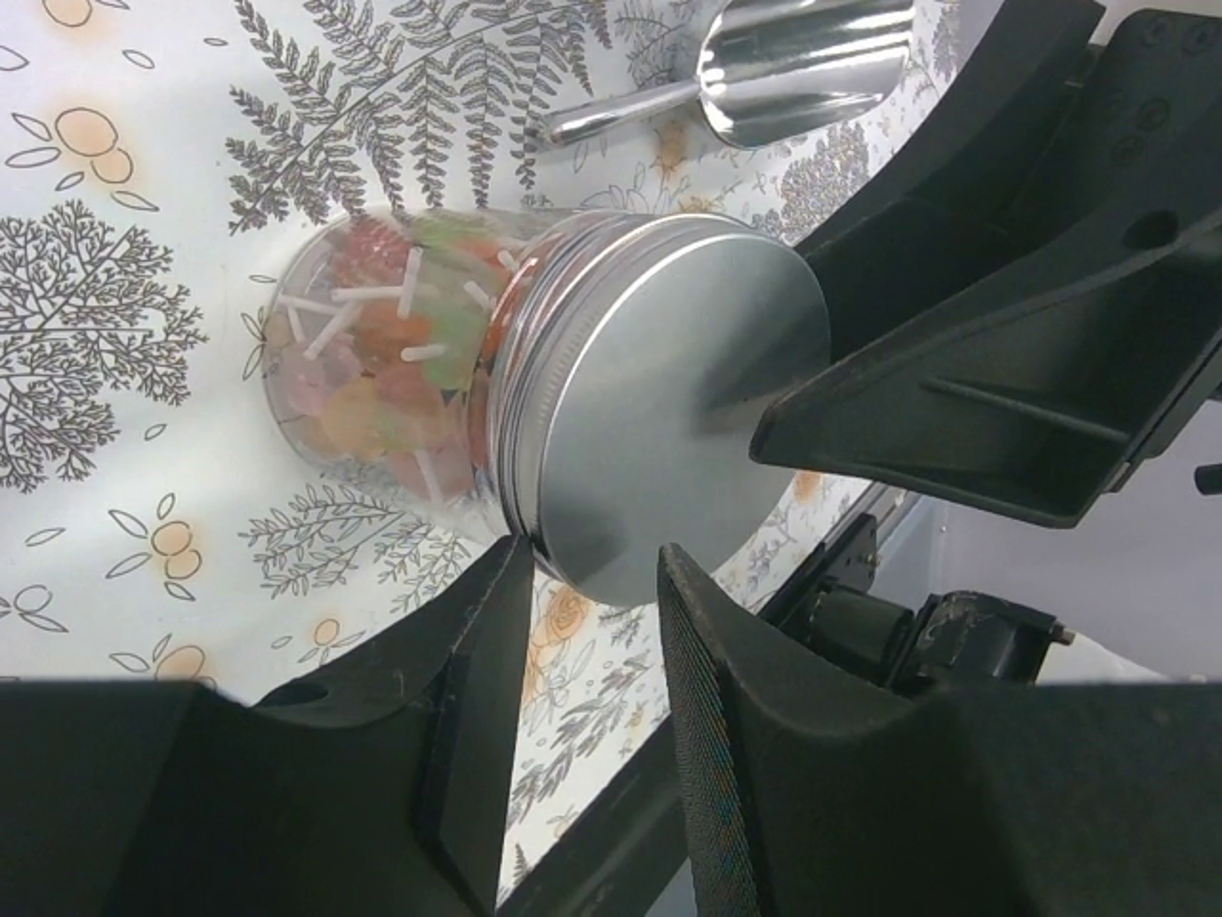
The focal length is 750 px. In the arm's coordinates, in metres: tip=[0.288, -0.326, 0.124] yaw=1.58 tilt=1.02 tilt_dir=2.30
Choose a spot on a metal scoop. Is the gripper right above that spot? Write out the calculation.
Metal scoop: at (802, 65)
Spot straight below the gripper: (578, 552)
Offset right in the picture ≈ 0.196 m
Offset up in the picture ≈ 0.128 m
Picture right, in the arm's axes = (cos(yaw), sin(yaw)) = (cos(1.58), sin(1.58)) = (-0.009, 1.000)
Picture up, in the arm's axes = (-sin(yaw), cos(yaw)) = (-1.000, -0.009)
Move = offset right · picture right + offset up · picture up = 0.196 · (-0.009, 1.000) + 0.128 · (-1.000, -0.009) = (-0.130, 0.195) m
Target = tip + move = (0.288, -0.326) + (-0.130, 0.195) = (0.158, -0.131) m
Length of the move = √((-0.130)² + 0.195²) = 0.234 m
Lined up (within 0.02 m)? 0.234 ≥ 0.02, so no
